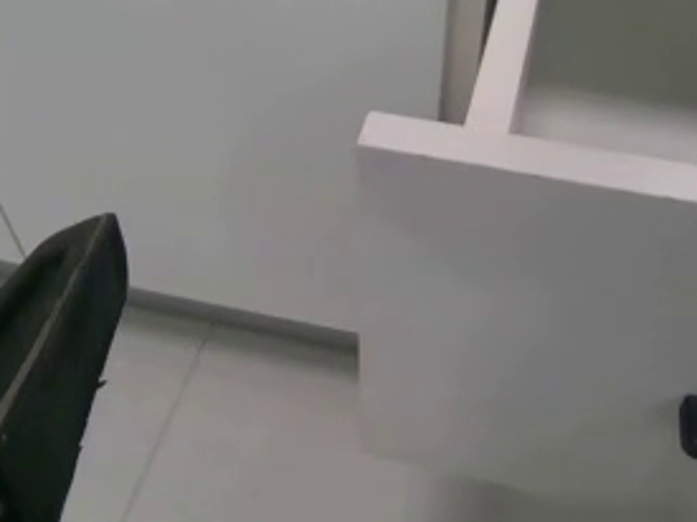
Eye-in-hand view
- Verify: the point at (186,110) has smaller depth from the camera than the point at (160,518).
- yes
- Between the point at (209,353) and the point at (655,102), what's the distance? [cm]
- Best guess: 45.1 cm.
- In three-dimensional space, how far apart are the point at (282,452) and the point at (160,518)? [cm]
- That's roughly 11.3 cm.
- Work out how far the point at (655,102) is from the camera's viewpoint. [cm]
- 51.7 cm or so.
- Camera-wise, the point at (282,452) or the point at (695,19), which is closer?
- The point at (695,19), I think.
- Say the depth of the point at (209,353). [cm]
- Close to 76.6 cm.
